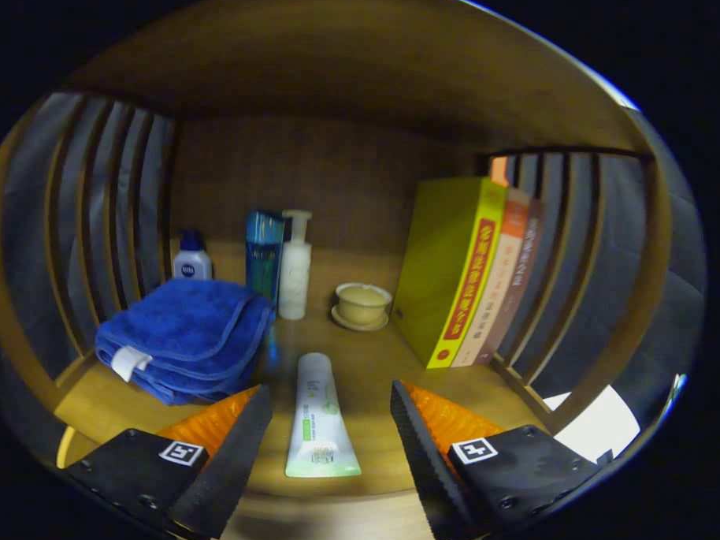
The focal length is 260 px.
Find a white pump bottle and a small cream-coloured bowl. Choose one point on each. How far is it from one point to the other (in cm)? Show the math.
White pump bottle: pixel (296, 255), depth ≈ 38.4 cm
Small cream-coloured bowl: pixel (362, 304), depth ≈ 37.5 cm
Difference across the image ≈ 12.9 cm
Depth difference = 38.4 − 37.5 = 0.9 cm
Distance = √(difference across the image² + depth difference²) = √(12.9² + 0.9²) = 12.9 cm
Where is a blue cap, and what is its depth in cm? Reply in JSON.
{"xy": [265, 224], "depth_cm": 33.6}
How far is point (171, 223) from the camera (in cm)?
38.1
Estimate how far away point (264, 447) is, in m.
0.18
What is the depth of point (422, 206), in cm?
37.5
